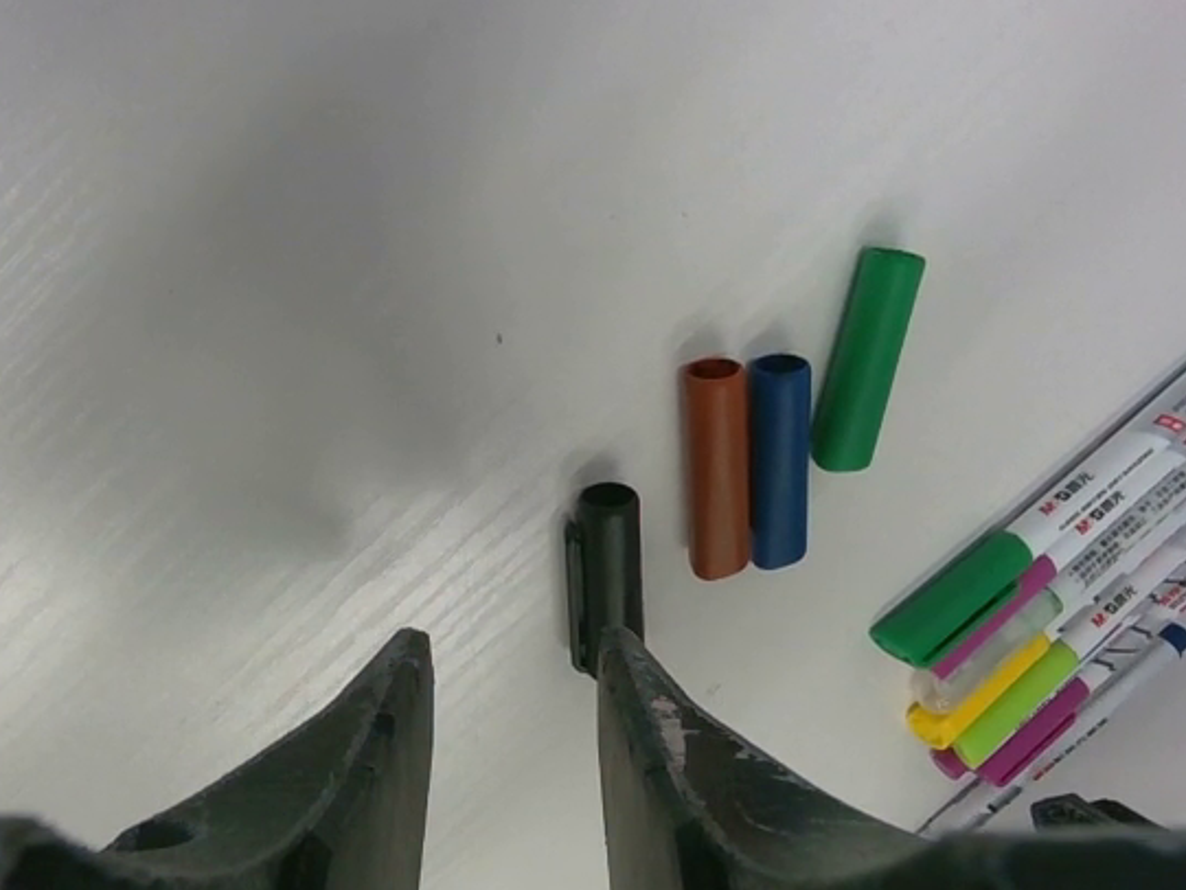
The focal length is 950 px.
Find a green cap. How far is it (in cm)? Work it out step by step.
Location: (888, 275)
Opposite edges: (834, 469), (893, 251)
Size in pixels = sqrt((893 - 834)**2 + (469 - 251)**2) = 226 px
Actual size ~ 4.2 cm
Distance from the camera = focal length * actual size / size in pixels = 950 * 4.2 / 226 = 17.7 cm
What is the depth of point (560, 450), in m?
0.17
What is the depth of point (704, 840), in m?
0.07
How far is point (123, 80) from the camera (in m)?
0.12
